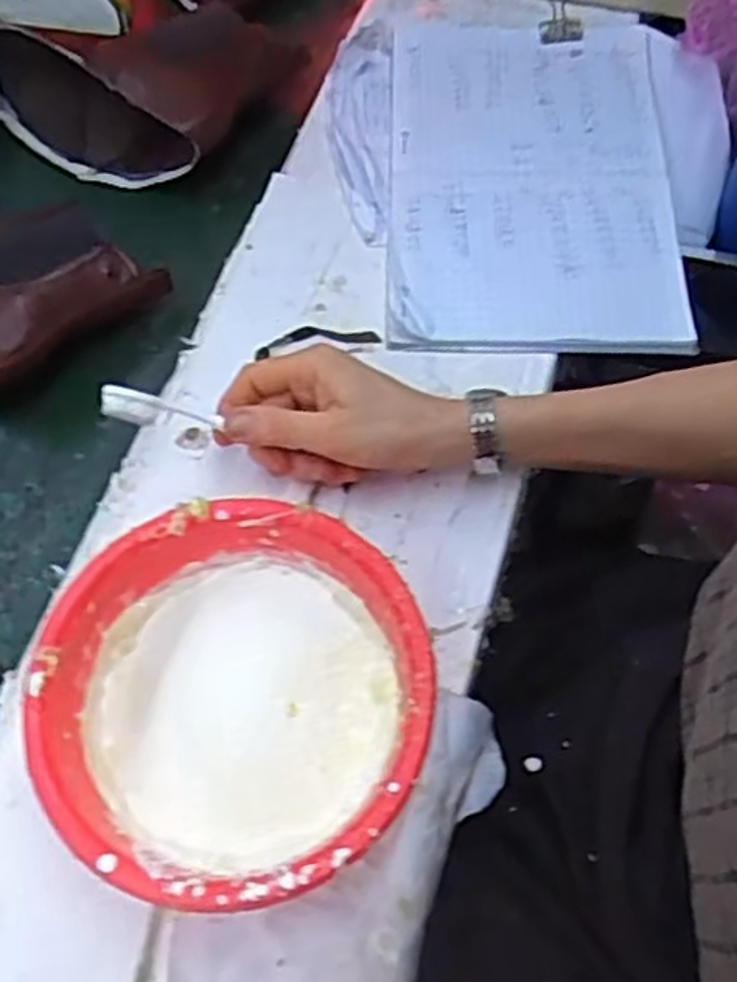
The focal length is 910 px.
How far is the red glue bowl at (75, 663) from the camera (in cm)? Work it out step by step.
Opposite edges: (20, 706), (435, 706)
True size ≈ 21.3 cm
Apparent size = 435 − 20 = 415 px
Depth = focal length × true size / apparent size = 910 × 21.3 / 415 = 46.7 cm
